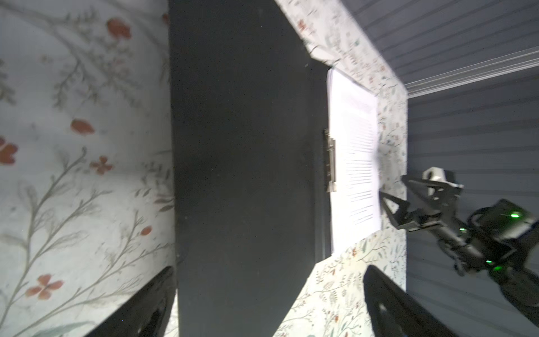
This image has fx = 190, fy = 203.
(1) Sideways, where's the page at <356, 221> compared to the fingertips, in inches? No need to be exact. Count right as positive.
Solution: 7
(2) How close are the fingertips to the silver metal clip at <330, 142>, distance-wise, in inches? No need to be exact.
Solution: 11
(3) How far ahead along the tool axis is the page at <356, 221> from the TCP, in inches? No need to be exact.
Solution: 10
